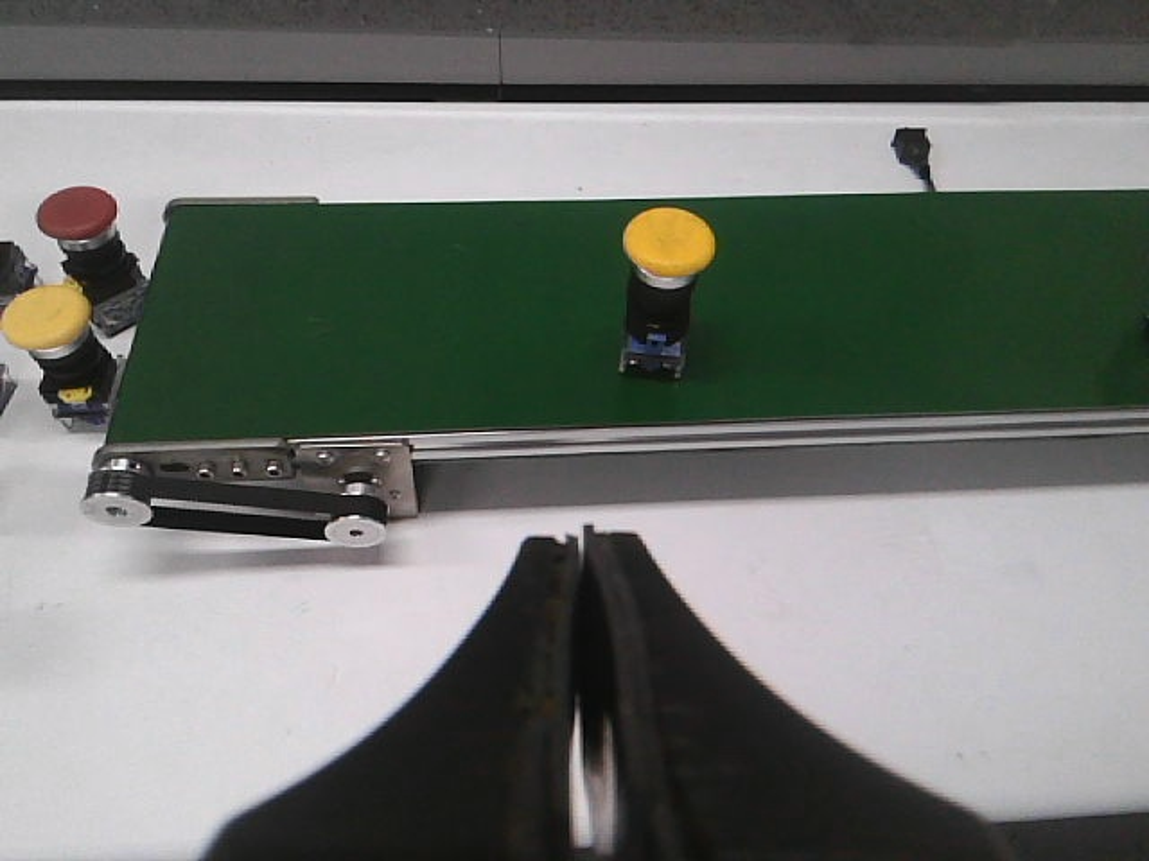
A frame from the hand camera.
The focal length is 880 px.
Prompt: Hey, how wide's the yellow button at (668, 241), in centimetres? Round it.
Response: It measures about 4 cm.

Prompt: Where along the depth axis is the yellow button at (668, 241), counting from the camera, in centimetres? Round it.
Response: I'd estimate 35 cm.

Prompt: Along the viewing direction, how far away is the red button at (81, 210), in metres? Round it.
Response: It's about 0.45 m away.

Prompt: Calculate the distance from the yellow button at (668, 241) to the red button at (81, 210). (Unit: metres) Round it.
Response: Close to 0.30 m.

